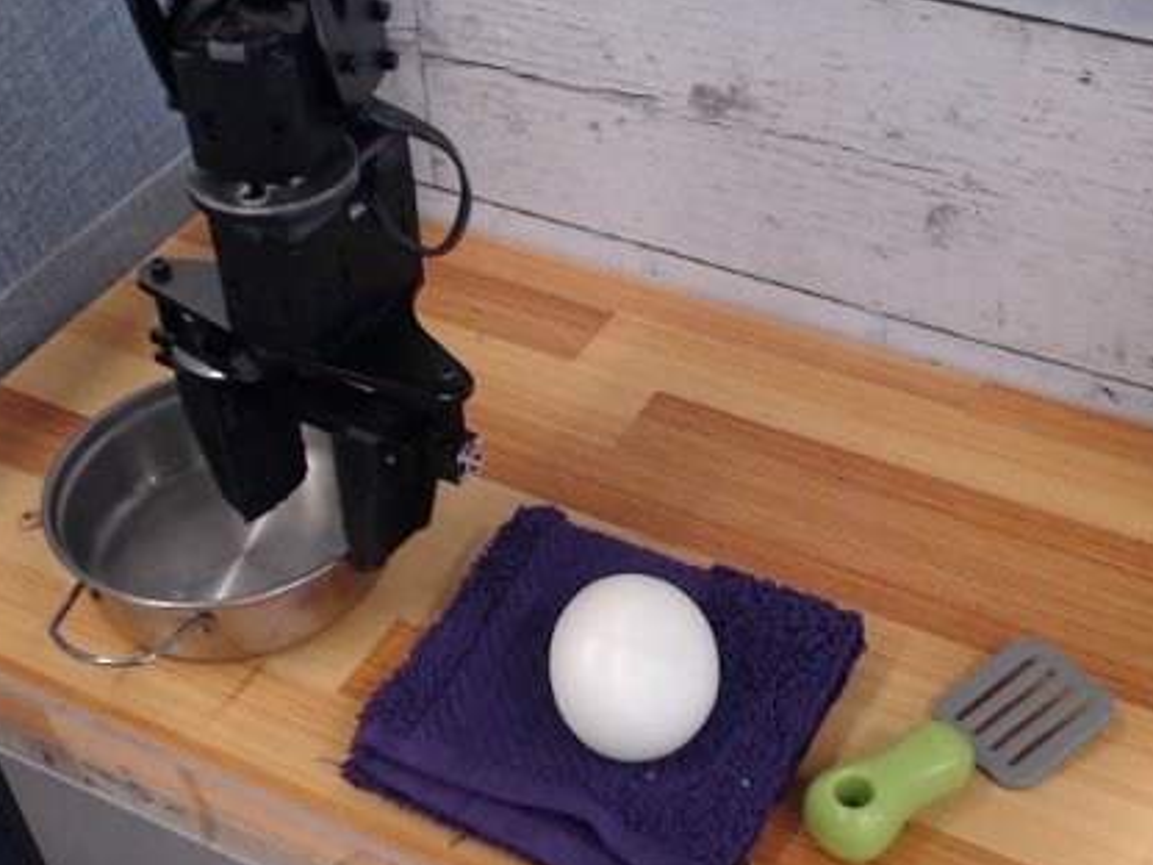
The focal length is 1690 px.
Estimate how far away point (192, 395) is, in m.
0.440
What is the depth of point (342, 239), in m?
0.401
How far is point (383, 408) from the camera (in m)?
0.413
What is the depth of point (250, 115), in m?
0.369
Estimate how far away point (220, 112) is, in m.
0.371
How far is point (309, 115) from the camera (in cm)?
37.3
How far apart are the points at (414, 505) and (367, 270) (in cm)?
6.9
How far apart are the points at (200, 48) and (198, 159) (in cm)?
2.8
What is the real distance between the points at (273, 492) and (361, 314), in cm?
7.5
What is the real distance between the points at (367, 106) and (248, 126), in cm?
2.9
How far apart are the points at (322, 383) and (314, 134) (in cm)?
7.5
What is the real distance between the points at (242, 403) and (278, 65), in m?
0.110
